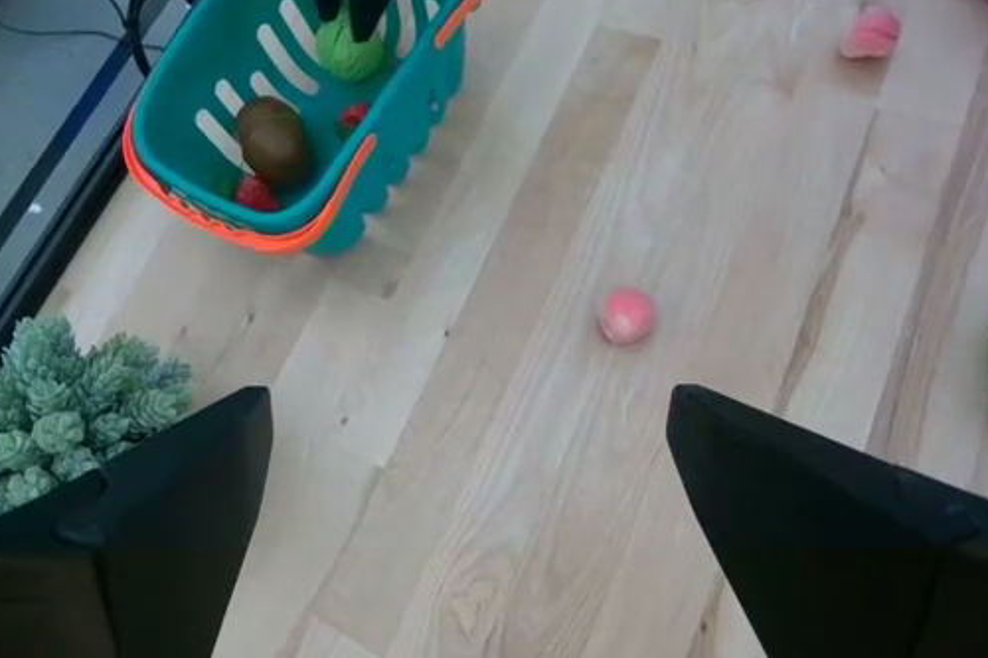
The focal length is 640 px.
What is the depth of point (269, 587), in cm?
37.9
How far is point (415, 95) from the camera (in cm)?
38.5
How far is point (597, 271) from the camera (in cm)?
40.0
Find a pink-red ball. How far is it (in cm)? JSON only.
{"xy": [625, 315], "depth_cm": 36.4}
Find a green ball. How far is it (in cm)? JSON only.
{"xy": [348, 58], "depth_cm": 45.9}
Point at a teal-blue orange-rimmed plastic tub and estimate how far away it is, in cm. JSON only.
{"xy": [240, 56], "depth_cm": 44.7}
